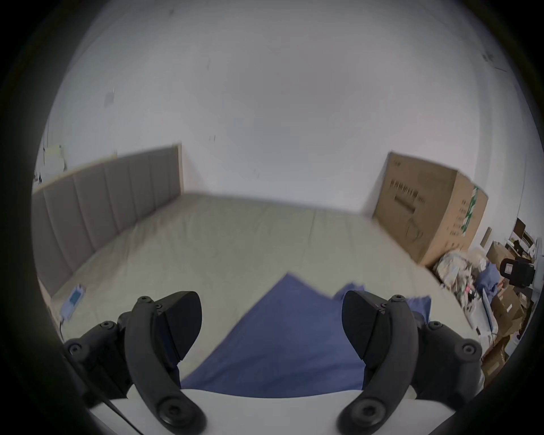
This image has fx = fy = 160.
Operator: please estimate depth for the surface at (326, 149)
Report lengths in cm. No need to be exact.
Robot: 95
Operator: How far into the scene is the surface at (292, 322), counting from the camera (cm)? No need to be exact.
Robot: 34
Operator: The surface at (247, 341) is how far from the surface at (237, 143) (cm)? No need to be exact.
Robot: 105
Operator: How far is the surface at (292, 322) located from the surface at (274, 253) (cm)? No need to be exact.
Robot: 28
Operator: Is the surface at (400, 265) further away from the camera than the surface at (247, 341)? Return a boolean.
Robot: True
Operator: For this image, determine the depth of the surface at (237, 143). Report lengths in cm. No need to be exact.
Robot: 98
